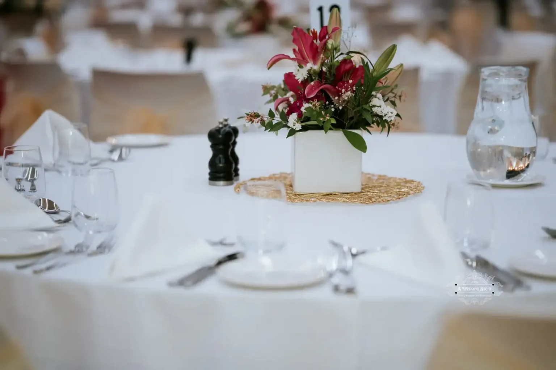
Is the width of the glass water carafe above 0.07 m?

Yes.

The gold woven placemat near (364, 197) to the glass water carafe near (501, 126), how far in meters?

0.30 m.

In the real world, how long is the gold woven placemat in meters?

0.35 m.

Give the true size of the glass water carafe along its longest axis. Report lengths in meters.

0.21 m.

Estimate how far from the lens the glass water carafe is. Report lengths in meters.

1.83 m.

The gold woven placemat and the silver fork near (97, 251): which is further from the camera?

The gold woven placemat.

